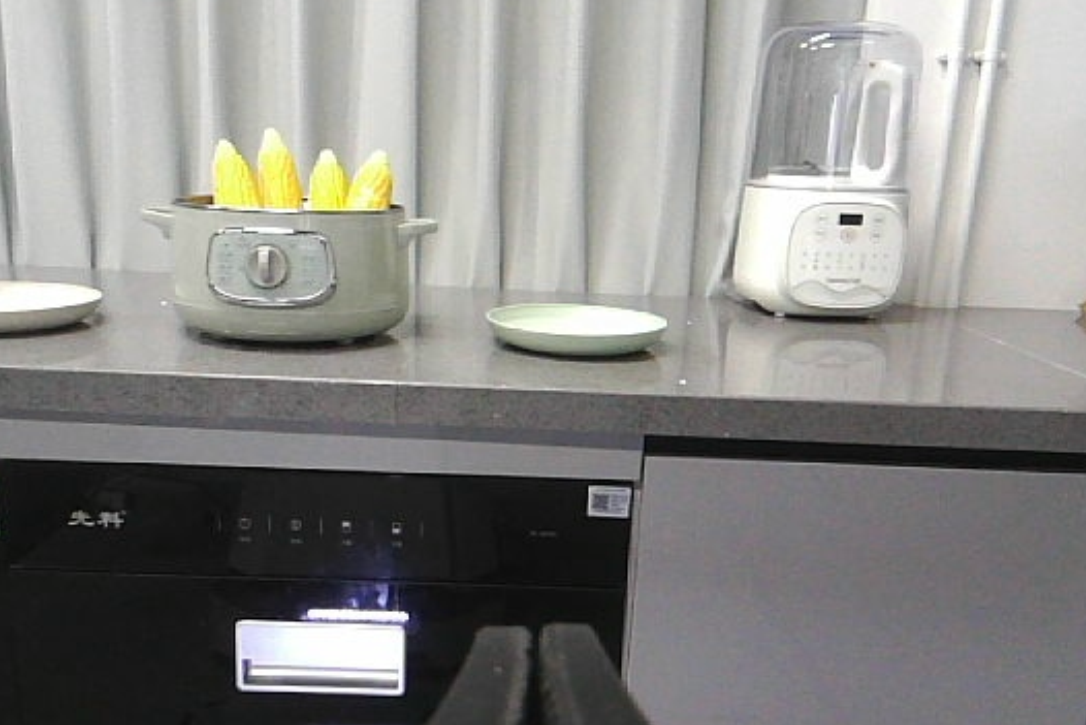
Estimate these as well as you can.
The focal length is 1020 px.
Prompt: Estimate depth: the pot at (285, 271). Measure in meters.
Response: 0.976 m

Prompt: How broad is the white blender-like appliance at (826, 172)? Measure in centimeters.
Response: 21.8 cm

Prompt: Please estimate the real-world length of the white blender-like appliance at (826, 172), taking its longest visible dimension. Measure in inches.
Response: 14.5 in

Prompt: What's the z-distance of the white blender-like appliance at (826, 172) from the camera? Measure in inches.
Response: 53.4 in

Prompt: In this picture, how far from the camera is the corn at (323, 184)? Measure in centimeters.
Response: 114.2 cm

